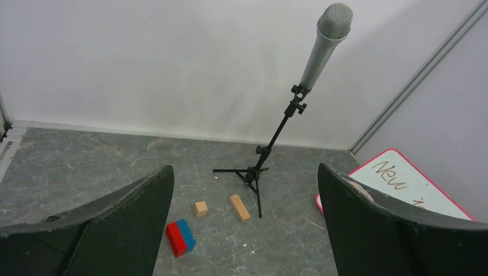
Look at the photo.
Does a 90 mm opening suffice to grasp the red-and-blue brick at x=178, y=234 across its width?
=> yes
Tell me how long the red-and-blue brick at x=178, y=234 is, end to end.
=> about 68 mm
how far apart the small wooden cube at x=200, y=205 and the red-and-blue brick at x=178, y=234
=> about 91 mm
